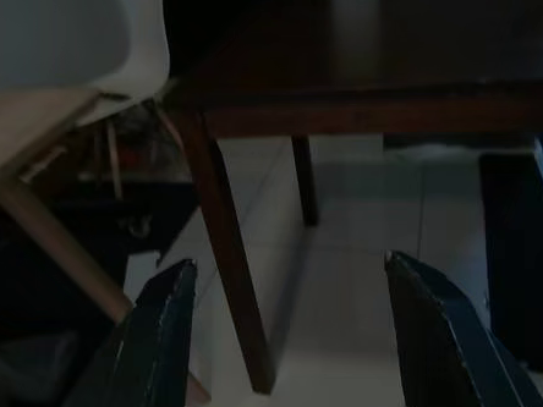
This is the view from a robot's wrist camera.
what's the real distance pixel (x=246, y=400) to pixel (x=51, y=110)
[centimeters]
67.6 centimeters.
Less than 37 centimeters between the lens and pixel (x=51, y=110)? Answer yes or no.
No.
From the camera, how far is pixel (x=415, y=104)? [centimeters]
57.3 centimeters.
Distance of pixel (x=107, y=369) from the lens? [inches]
3.0 inches.
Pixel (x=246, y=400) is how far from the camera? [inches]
40.0 inches.
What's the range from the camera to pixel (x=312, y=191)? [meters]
1.401 meters.
